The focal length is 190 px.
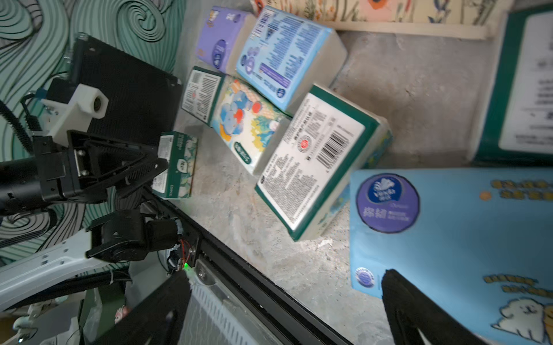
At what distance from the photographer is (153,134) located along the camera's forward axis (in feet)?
1.73

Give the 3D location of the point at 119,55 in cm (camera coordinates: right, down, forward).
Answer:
(-36.4, -24.0, 43.4)

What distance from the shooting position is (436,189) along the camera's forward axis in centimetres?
14.1

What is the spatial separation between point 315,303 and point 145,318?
0.22m

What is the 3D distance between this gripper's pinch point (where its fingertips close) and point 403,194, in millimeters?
115

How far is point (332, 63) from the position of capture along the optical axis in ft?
0.78

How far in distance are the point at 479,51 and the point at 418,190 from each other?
14.0cm

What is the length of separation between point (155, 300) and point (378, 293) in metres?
0.16

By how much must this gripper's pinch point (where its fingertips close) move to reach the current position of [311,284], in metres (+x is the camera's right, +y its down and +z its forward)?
(0.038, 0.086, 0.153)

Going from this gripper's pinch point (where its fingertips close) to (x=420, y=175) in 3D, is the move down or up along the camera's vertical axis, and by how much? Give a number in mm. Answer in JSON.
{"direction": "up", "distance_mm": 47}

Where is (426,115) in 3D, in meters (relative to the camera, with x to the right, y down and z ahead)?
(0.144, -0.052, 0.194)

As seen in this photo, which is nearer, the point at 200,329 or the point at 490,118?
the point at 490,118

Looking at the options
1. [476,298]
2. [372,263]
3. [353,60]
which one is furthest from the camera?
[353,60]

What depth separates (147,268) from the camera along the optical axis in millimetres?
551

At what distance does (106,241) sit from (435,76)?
1.715ft

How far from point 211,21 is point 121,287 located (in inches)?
31.55

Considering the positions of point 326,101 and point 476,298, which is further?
point 326,101

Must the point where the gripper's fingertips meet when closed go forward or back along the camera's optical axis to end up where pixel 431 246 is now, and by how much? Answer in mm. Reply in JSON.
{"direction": "forward", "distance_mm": 43}

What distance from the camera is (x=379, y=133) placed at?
0.587 ft

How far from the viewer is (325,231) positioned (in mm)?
246

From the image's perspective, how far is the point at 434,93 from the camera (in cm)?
19.2

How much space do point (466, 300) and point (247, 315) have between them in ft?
0.92

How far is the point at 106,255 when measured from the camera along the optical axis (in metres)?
0.34

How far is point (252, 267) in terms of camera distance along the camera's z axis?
31.3 cm

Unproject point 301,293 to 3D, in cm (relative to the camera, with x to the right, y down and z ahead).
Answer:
(2.6, 15.1, 25.6)

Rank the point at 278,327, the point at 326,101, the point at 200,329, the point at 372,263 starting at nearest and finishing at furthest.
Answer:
1. the point at 372,263
2. the point at 326,101
3. the point at 278,327
4. the point at 200,329
